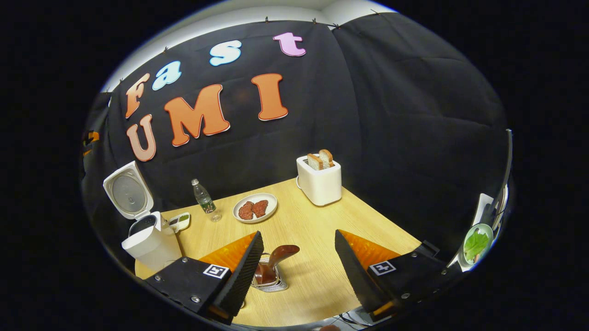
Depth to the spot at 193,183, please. About 47.7cm from the camera.
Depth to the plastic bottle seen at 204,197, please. About 49.6cm from the camera.
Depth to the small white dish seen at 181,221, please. About 52.5cm from the camera.
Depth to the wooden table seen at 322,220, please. About 43.7cm from the camera.
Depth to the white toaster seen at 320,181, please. About 46.2cm from the camera.
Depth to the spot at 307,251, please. About 33.1cm from the camera.
